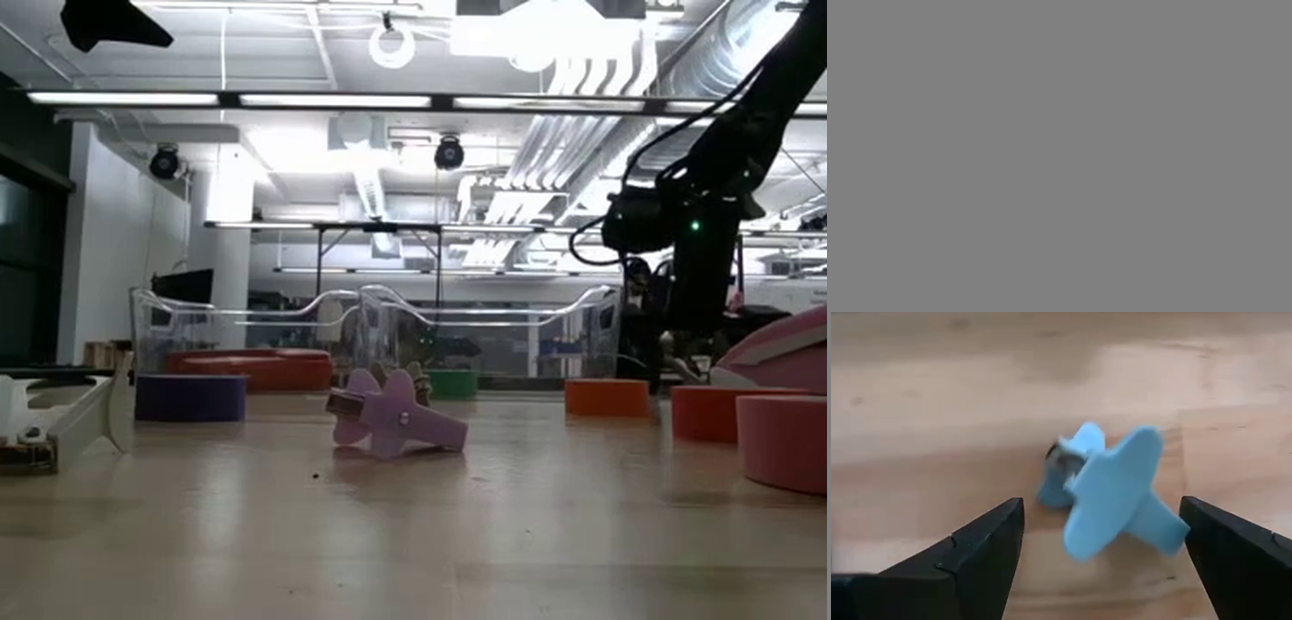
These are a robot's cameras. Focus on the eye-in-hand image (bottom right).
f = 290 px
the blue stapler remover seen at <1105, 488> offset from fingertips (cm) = left 0.3 / up 1.7 / back 1.8
